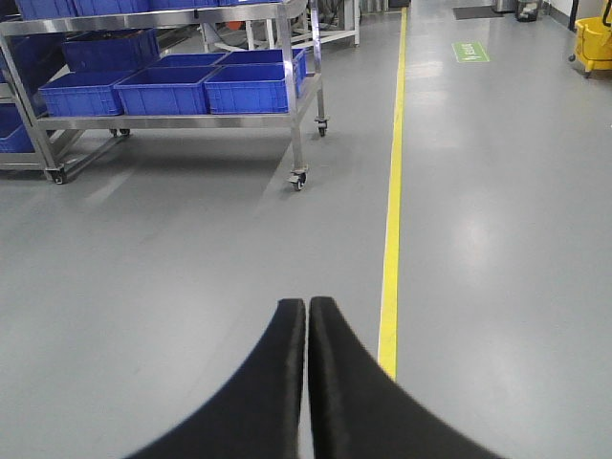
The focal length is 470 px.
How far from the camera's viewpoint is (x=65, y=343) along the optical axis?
1600 millimetres

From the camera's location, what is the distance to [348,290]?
1.710 meters

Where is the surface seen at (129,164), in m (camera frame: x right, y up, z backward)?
(-1.066, 0.304, -2.862)

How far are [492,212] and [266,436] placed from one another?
85.67 inches

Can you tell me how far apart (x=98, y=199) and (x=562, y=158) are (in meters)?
2.434

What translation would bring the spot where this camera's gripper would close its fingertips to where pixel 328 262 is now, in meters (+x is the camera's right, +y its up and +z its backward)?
(0.087, -0.157, -1.743)

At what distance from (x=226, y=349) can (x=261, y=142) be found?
173.2 centimetres

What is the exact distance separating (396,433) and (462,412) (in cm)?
135.4

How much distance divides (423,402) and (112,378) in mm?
924

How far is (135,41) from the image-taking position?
2626mm

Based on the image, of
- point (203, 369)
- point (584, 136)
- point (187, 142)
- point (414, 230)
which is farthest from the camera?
point (187, 142)

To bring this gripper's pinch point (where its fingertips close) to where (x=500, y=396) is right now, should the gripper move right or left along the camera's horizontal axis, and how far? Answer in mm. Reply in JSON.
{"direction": "right", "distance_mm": 525}

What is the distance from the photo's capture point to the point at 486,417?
1.241m

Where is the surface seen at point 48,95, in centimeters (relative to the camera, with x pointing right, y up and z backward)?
(-134.5, 62.8, -248.1)

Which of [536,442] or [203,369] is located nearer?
[536,442]

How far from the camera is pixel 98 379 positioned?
1.456m

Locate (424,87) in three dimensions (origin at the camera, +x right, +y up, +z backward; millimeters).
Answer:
(908, 989, -3666)

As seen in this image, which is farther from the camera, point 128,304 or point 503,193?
point 503,193

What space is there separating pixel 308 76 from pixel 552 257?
166.1 cm

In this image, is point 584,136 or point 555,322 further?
point 584,136

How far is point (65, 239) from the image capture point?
2174mm

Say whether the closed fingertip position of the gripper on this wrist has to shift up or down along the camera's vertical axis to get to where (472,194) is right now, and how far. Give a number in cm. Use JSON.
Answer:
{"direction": "up", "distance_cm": 12.7}

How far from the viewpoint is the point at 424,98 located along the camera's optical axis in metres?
3.469

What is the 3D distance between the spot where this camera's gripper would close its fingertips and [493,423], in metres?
1.307

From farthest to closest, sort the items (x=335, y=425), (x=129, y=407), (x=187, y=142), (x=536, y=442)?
(x=187, y=142)
(x=129, y=407)
(x=536, y=442)
(x=335, y=425)

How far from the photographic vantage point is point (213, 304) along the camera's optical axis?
1705 mm

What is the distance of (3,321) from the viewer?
5.647ft
